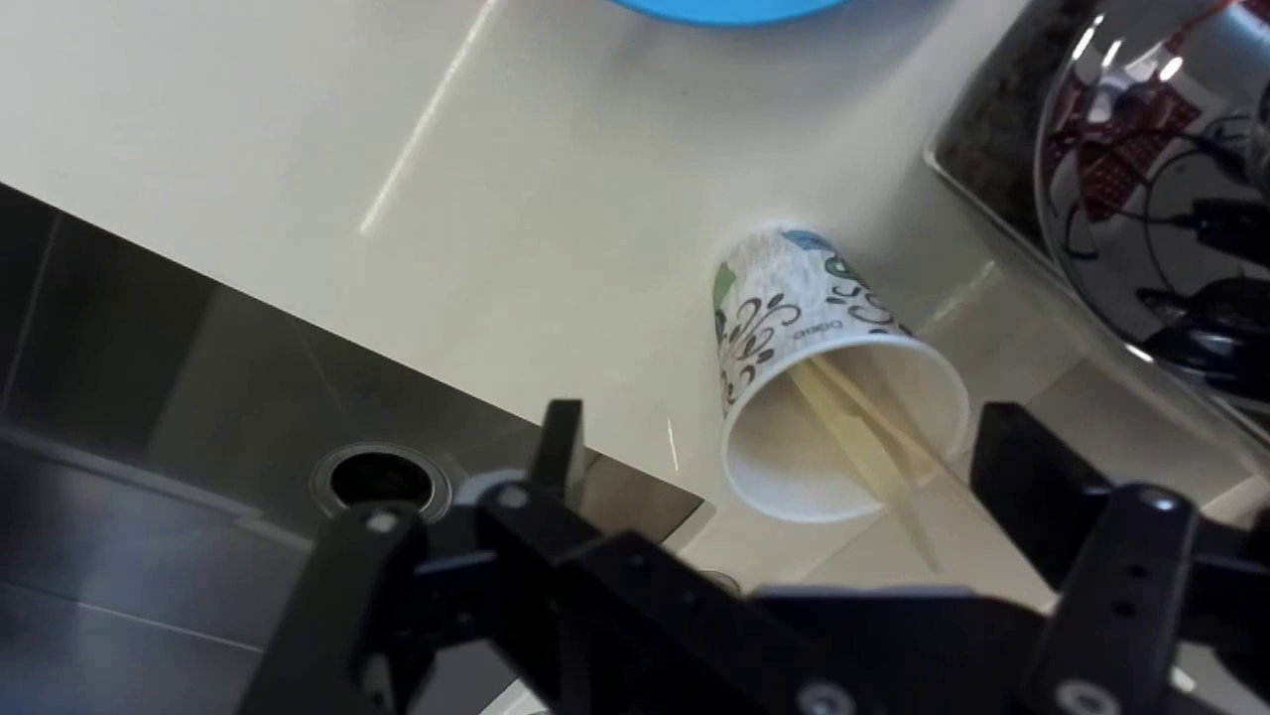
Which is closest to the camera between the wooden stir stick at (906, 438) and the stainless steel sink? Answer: wooden stir stick
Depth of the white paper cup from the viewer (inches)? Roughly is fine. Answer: 10
